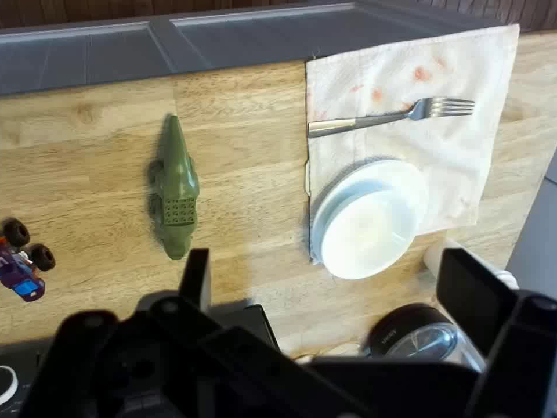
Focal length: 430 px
Question: I'm wondering how far the toy car seen at <10, 263> is from point <397, 140>.
1) 84.3 in 2) 18.0 in 3) 38.9 in 4) 182.6 in
Answer: 2) 18.0 in

Question: From the camera's point of view, which is nearer: the toy car seen at <10, 263> or point <352, 154>?
1) the toy car seen at <10, 263> 2) point <352, 154>
Answer: 1) the toy car seen at <10, 263>

Question: Depth of the green reptile toy seen at <180, 191> from the viewer?
1) 16.2 in 2) 10.2 in
Answer: 1) 16.2 in

Question: What distance separates point <152, 251> from the camera?
1) 19.9 in 2) 41.4 in
Answer: 1) 19.9 in

Question: Is point <350, 170> located more distant from the camera compared to point <293, 310>?
1) No 2) Yes
Answer: 1) No

Question: Estimate how far from the lens point <289, 319> is.
1) 5.4 in 2) 11.9 in 3) 26.1 in 4) 2.5 in
Answer: 3) 26.1 in

Question: What is the true 3D distance from point <179, 217> to the green reptile toy seen at <180, 191>?
1) 5.8 in 2) 1.3 in 3) 2.8 in 4) 0.6 in
Answer: 2) 1.3 in

Question: I'd like to know the distance between point <152, 251> and point <293, 310>.
1) 9.9 in 2) 21.7 in 3) 47.7 in
Answer: 1) 9.9 in

